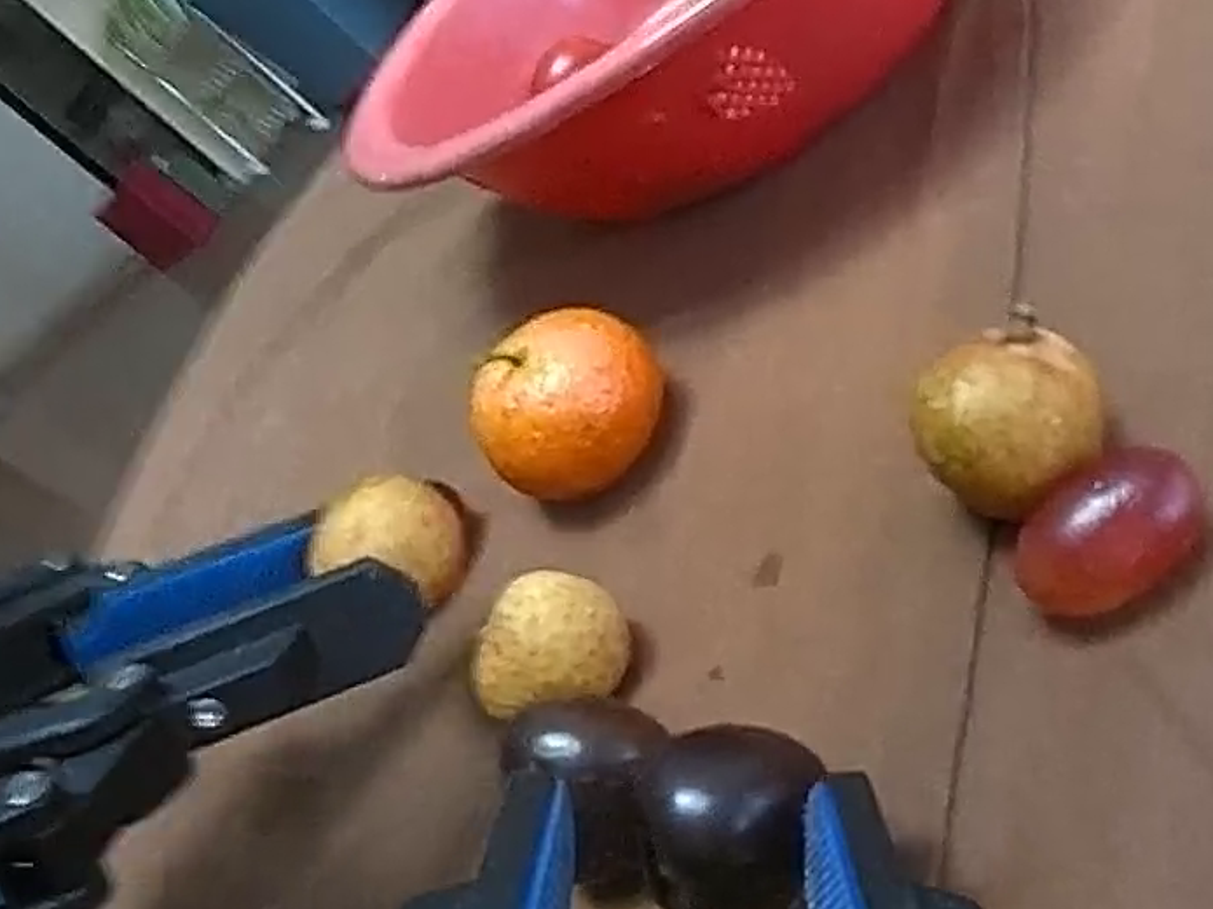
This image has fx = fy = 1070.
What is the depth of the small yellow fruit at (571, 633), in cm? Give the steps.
True size ≈ 2.5 cm
Edge pixels: (474, 656), (625, 621)
Size in pixels = sqrt((625 - 474)^2 + (656 - 621)^2) = 155 px
Depth = focal length * true size / size in pixels = 1070 * 2.5 / 155 = 17.3 cm
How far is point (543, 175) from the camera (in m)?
0.216
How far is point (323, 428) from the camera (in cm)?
31.6
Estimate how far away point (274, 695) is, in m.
0.151
